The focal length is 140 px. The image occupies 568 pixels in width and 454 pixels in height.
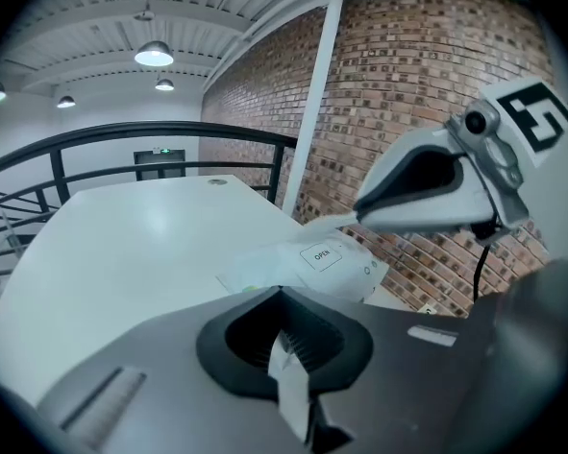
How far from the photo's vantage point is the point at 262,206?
35.6 centimetres

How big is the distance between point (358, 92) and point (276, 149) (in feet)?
2.174

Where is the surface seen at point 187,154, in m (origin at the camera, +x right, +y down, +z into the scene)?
(-3.615, -2.707, 4.447)

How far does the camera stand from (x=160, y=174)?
4.252m

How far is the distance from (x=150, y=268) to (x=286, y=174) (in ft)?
4.017

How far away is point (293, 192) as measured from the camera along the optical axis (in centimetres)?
101.1

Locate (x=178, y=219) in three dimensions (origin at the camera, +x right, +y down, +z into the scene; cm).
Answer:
(-21.3, -1.3, 25.3)

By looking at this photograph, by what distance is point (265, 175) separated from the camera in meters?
1.479

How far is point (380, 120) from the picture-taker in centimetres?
58.9

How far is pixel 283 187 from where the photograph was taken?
130.6cm

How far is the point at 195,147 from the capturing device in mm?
4430

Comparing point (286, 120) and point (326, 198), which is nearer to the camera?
point (326, 198)

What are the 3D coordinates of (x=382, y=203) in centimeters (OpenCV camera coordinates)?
(7.1, -1.7, 9.3)

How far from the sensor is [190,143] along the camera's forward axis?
423.1 centimetres

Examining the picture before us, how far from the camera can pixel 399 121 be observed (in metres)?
0.517

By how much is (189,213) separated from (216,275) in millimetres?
177

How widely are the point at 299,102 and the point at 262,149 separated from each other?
0.633 meters

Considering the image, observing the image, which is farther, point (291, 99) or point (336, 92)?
point (291, 99)

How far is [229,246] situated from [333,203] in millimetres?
863

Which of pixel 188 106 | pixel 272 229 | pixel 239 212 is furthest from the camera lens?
pixel 188 106

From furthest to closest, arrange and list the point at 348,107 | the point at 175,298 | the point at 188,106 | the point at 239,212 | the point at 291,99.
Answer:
the point at 188,106, the point at 291,99, the point at 348,107, the point at 239,212, the point at 175,298

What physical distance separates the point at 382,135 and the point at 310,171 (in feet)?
1.786

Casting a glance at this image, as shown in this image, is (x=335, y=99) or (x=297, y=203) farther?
(x=297, y=203)
